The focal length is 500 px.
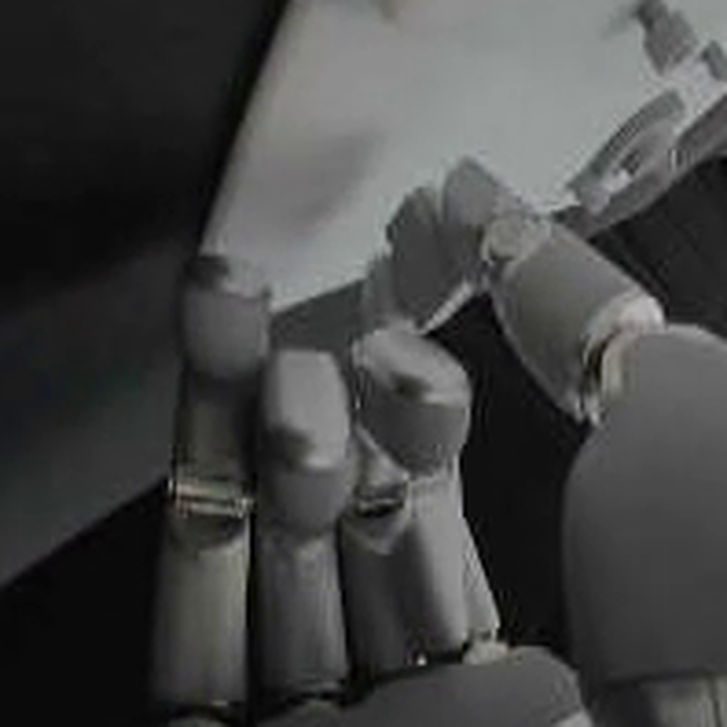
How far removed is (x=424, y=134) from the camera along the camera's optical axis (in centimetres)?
13.4

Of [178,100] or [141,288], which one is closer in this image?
[178,100]

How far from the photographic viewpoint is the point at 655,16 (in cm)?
9.5

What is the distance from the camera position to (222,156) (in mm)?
113

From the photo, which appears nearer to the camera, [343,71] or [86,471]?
[343,71]

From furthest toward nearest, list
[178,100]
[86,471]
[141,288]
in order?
[86,471], [141,288], [178,100]

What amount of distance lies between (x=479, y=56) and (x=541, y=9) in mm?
30

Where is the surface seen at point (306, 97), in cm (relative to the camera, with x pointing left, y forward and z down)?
(1.3, 9.9, -4.4)

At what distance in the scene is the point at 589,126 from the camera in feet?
0.667

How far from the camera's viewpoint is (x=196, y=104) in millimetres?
96

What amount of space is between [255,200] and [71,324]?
0.057 meters

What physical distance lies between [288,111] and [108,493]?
0.200 metres

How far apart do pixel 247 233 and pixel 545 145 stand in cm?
13.3

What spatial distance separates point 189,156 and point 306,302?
4.27 inches

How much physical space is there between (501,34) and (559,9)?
0.016m

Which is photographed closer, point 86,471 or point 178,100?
point 178,100

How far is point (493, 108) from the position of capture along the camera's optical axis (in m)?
0.141

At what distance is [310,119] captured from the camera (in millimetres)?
106

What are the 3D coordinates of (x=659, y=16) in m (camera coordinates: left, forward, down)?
(-0.068, 0.094, -0.070)

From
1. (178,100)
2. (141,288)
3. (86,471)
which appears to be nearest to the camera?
(178,100)

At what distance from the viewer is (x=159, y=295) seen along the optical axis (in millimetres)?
142

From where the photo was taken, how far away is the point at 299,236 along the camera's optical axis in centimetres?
14.7

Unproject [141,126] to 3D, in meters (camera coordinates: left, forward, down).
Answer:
(0.046, 0.092, -0.036)
